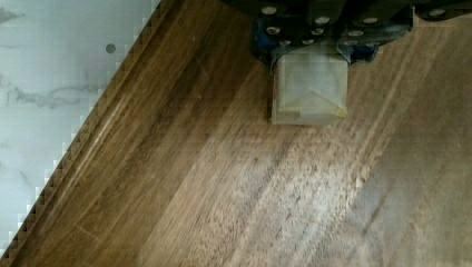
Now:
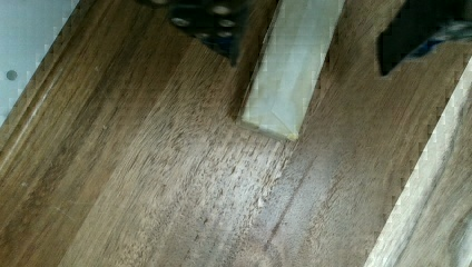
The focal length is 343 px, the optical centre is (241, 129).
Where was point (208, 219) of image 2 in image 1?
[301, 197]
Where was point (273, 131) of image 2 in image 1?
moved
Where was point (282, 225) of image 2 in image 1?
[383, 208]
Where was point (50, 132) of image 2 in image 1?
[147, 102]
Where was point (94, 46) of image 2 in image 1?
[190, 18]
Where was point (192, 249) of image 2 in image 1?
[284, 228]
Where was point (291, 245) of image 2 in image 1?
[392, 231]
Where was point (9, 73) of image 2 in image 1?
[108, 47]
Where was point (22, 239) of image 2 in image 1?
[116, 207]
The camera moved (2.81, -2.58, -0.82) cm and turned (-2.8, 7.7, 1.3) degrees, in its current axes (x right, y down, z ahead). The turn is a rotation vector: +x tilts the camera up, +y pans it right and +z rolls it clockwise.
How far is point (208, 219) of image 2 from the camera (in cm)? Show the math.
Match in image 1: (301, 197)
Lens distortion: small
With the camera's turn undone = (301, 197) rotated by (2.8, -7.7, -1.3) degrees = (255, 178)
Disparity in x = 255 - 208 = 47 px
Pixels from centre = 255 - 241 = 14 px
Depth = (focal length × move right - pixels from centre × move ahead) / disparity = (343 × 2.81 - 14 × (-0.82)) / 47 = (963.83 - (-11.48)) / 47 = 975.31 / 47 = 20.8 cm
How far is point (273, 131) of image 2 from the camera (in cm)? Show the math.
Match in image 1: it moved, so can't triangulate
Depth by eye ≈ 18.8 cm
